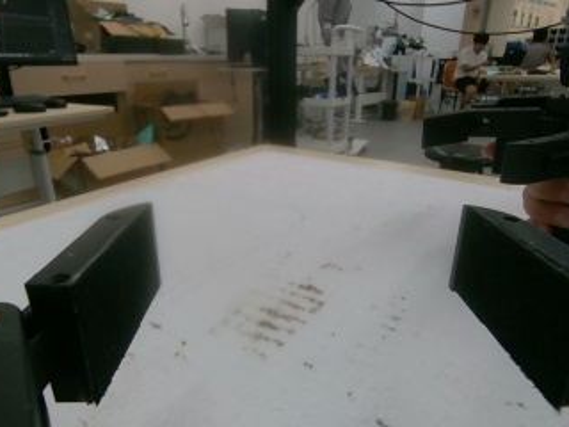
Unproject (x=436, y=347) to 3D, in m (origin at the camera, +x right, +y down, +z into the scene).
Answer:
(0.075, 0.067, 0.194)

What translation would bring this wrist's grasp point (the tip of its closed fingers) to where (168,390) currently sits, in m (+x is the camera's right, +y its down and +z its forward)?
(-0.055, 0.070, 0.052)

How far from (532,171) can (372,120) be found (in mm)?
5064

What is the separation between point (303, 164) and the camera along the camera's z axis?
530 mm

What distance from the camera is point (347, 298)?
0.769 feet

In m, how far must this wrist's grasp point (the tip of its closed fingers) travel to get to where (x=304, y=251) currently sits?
0.177

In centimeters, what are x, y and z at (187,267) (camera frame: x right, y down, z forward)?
(-6.7, 3.7, 26.4)

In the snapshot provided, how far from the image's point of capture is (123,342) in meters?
0.082

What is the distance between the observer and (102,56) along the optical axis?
2.466 m

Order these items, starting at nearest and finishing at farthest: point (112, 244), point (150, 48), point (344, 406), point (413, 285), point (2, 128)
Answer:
1. point (112, 244)
2. point (344, 406)
3. point (413, 285)
4. point (2, 128)
5. point (150, 48)

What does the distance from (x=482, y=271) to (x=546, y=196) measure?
0.231 m

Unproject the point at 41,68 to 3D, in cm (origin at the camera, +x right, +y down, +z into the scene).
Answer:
(-143.7, -85.9, 221.1)

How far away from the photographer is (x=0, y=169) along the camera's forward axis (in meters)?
1.558

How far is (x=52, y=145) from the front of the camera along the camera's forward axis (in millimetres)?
2064

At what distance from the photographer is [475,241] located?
9.5cm

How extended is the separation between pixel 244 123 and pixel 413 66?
290.5cm

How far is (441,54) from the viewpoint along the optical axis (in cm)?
513.7

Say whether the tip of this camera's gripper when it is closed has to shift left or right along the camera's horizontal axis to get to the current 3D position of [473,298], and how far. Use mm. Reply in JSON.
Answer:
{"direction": "right", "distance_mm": 41}

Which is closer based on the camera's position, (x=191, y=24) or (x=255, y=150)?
(x=255, y=150)

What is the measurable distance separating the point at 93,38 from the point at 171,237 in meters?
2.768

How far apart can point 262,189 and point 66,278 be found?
36.1 centimetres

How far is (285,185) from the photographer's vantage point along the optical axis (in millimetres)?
441

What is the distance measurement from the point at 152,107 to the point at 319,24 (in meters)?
1.315

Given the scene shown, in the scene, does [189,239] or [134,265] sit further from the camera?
[189,239]

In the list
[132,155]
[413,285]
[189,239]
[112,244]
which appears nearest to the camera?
[112,244]

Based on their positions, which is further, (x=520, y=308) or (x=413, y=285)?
(x=413, y=285)

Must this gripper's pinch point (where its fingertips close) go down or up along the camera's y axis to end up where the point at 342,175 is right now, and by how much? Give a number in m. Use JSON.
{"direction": "up", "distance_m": 0.055}
